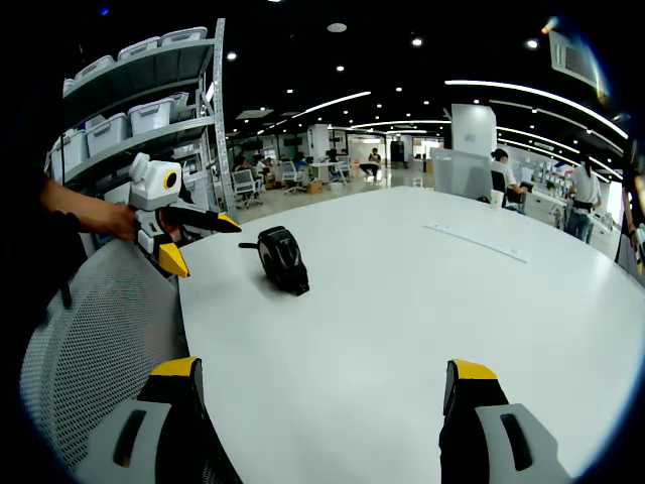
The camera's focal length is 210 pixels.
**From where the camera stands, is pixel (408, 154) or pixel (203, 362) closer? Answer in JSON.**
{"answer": "pixel (203, 362)"}

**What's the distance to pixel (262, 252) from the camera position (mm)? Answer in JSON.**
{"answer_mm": 340}

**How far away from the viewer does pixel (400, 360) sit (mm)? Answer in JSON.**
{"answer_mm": 191}

